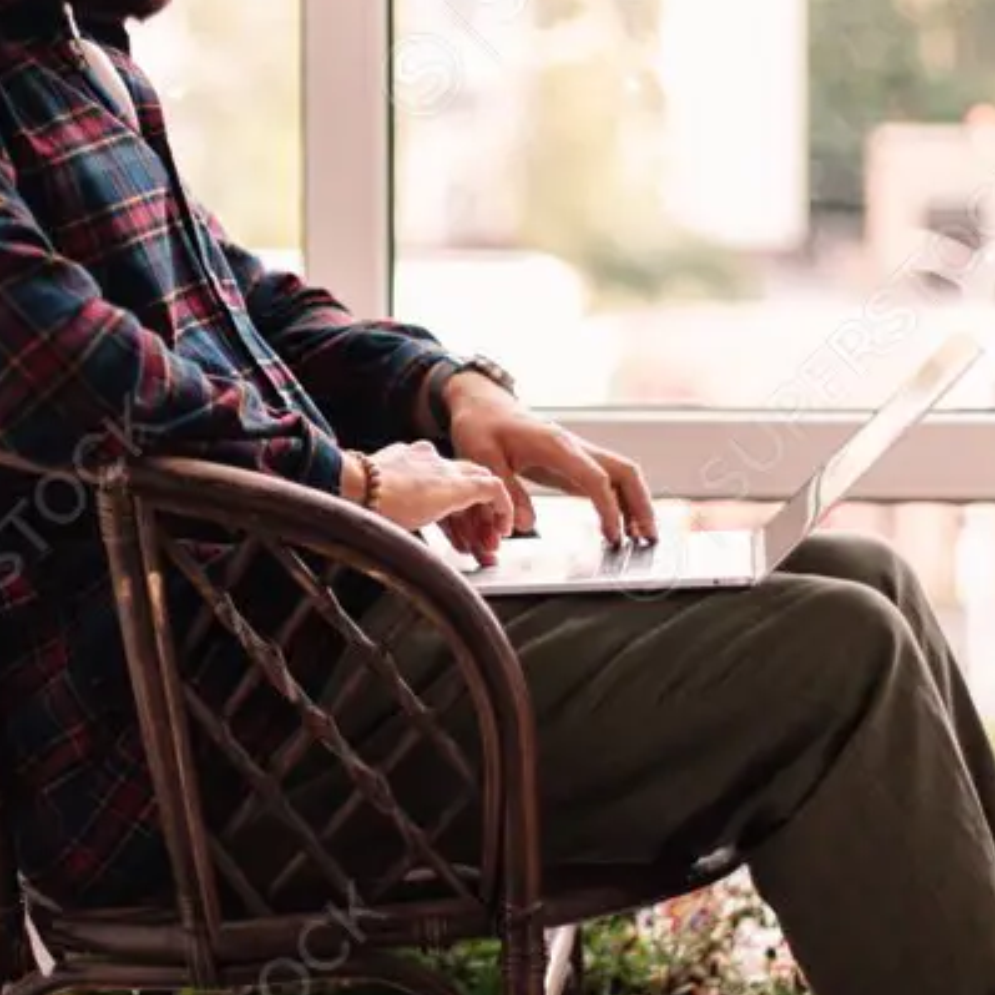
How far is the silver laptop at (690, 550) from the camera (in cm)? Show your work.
Edge pixels: (466, 578), (981, 351)
True span: about 31.9 cm
Span in the image = sqrt((981 - 466)^2 + (578 - 351)^2) = 563 px
Focal length: about 6210 px
Depth = focal length * true span / span in the image = 6210 * 31.9 / 563 = 351.9 cm
